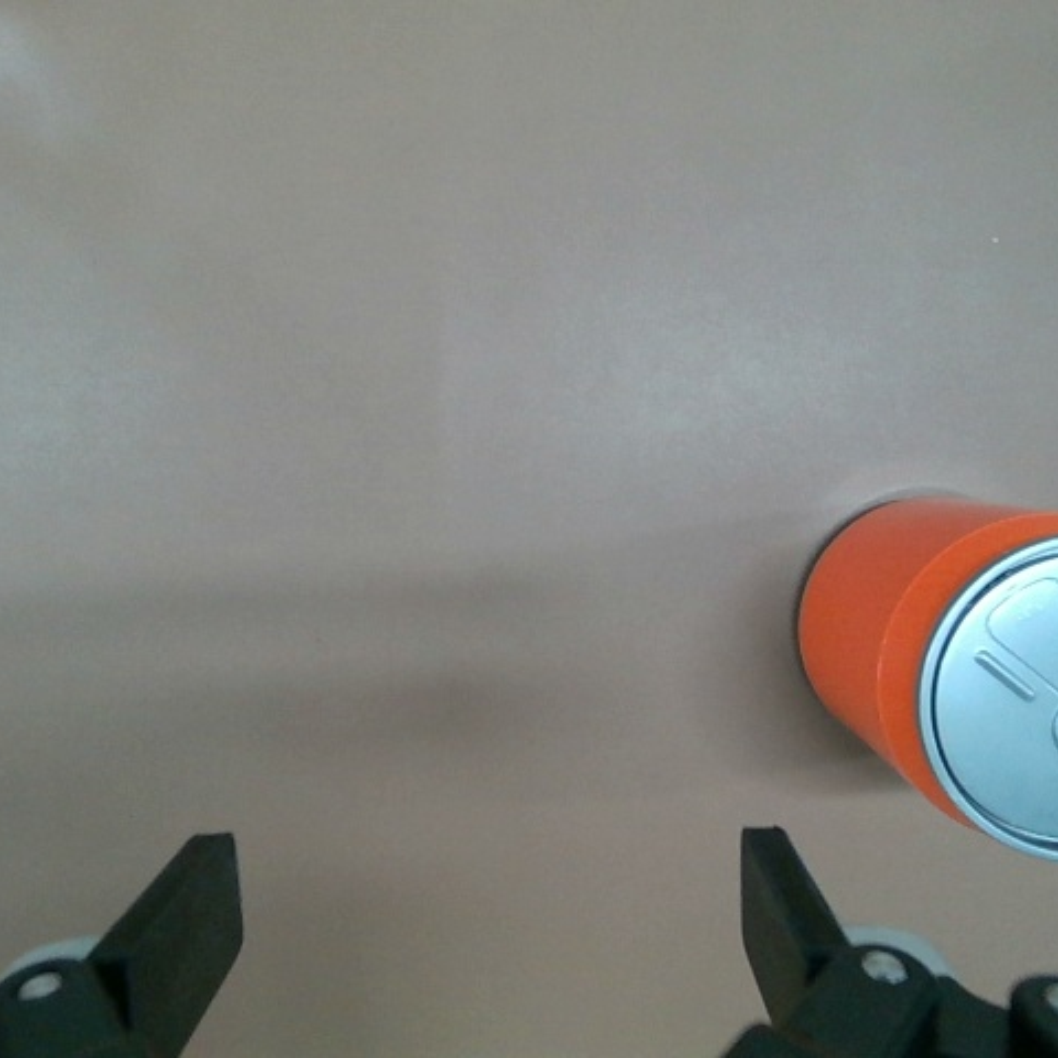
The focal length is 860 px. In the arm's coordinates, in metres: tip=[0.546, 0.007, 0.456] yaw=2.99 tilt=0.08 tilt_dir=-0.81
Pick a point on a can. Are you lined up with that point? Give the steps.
Can: at (1039, 662)
Spot straight below the gripper: (565, 569)
Gap right in the picture ≈ 0.239 m
Gap up in the picture ≈ -0.026 m
Picture right, in the arm's axes = (cos(yaw), sin(yaw)) = (cos(2.99), sin(2.99)) = (-0.989, 0.151)
Picture up, in the arm's axes = (-sin(yaw), cos(yaw)) = (-0.151, -0.989)
Move = gap right * picture right + gap up * picture up = 0.239 * (-0.989, 0.151) + (-0.026) * (-0.151, -0.989) = (-0.232, 0.062) m
Goal = tip + move = (0.546, 0.007) + (-0.232, 0.062) = (0.314, 0.069) m
Distance to move = sqrt((-0.232)^2 + 0.062^2) = 0.240 m
Lined up (within 0.02 m)? 0.240 >= 0.02, so no
